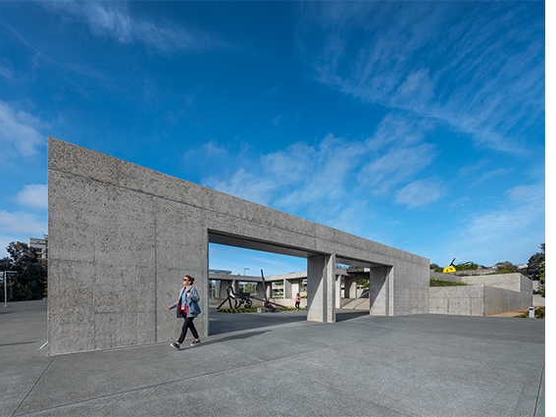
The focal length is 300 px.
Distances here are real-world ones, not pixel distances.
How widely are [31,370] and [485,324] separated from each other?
56.4 ft

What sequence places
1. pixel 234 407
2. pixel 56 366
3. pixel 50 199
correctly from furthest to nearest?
1. pixel 50 199
2. pixel 56 366
3. pixel 234 407

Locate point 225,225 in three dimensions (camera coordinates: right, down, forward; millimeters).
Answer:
(-1746, 554, 9961)

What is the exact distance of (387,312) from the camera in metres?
18.9

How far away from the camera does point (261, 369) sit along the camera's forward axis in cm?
549

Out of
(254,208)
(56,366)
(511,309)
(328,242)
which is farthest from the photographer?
(511,309)

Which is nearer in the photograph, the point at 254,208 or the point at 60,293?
the point at 60,293

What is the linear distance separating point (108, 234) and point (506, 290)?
3058 cm

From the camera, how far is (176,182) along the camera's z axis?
8.67m

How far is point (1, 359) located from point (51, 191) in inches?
137

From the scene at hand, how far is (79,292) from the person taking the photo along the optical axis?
6587 mm

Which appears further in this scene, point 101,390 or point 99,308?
point 99,308

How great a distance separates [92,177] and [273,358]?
579cm

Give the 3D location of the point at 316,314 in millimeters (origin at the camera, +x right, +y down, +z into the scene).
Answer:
(1776, 4951, 14277)

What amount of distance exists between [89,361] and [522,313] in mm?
29467

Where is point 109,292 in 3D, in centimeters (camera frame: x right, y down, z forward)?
(-398, 199, 705)

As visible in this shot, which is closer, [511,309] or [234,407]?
[234,407]

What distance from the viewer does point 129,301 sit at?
24.2ft

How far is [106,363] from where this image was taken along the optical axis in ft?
18.4

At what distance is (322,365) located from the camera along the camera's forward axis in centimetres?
592

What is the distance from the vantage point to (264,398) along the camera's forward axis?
412cm

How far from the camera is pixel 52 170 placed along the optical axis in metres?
6.47

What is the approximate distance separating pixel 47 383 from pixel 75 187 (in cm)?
400
